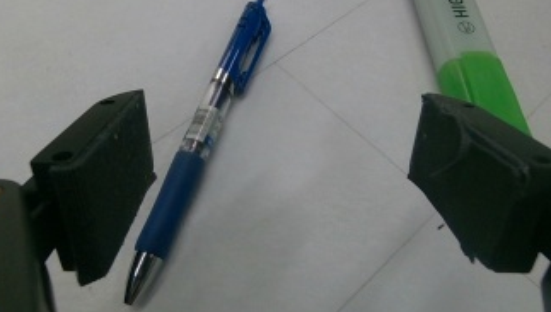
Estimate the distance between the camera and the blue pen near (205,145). It's about 13.8 centimetres away.
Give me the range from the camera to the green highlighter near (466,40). It's 15.7 centimetres away.
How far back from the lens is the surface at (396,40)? 17.5 centimetres.
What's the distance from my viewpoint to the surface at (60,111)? Roughly 15.4 centimetres.
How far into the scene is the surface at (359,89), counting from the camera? I'd say 16.0 centimetres.
